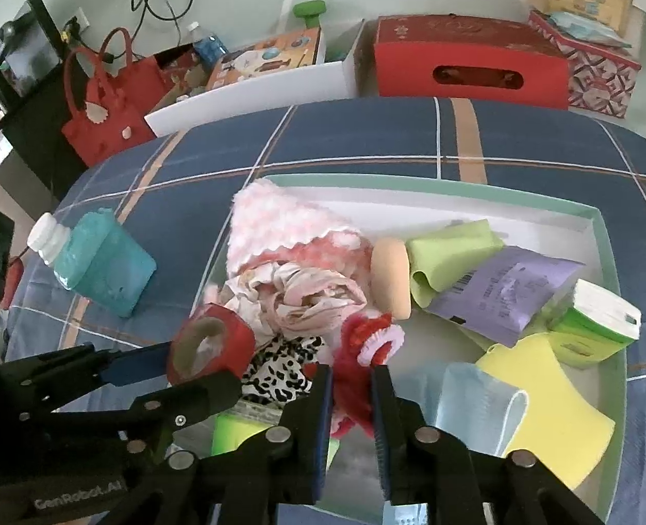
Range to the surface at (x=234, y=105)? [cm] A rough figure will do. I'd say 48 centimetres.
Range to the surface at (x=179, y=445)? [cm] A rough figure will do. I'd say 19 centimetres.
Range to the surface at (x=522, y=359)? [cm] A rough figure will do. I'd say 14 centimetres.
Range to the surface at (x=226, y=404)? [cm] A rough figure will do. I'd say 14 centimetres.
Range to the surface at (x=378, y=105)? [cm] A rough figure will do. I'd say 37 centimetres.
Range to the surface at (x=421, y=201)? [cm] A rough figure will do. I'd say 25 centimetres.
